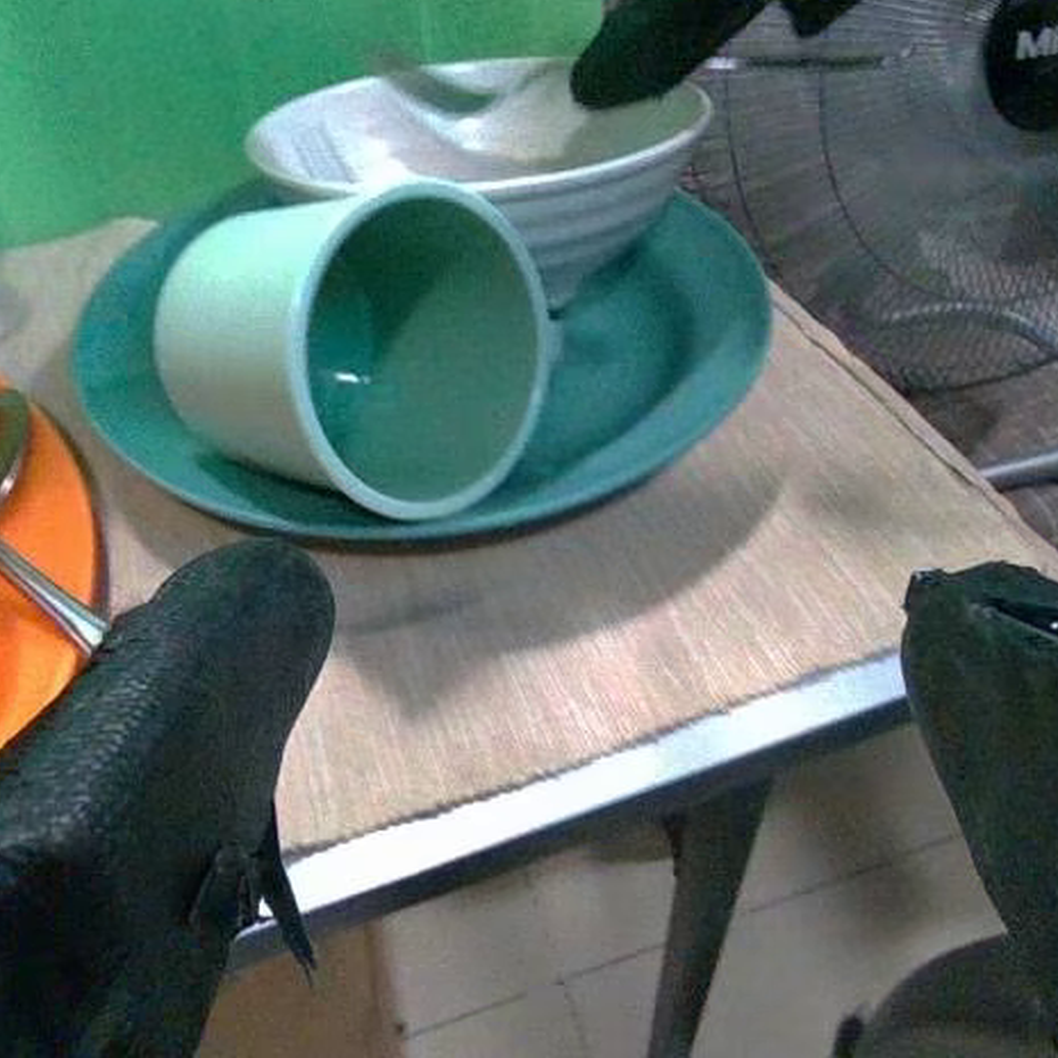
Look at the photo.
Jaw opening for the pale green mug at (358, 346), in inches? 4.0 in or so.
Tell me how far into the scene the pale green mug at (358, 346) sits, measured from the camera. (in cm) The camera is 27.2 cm from the pale green mug at (358, 346).
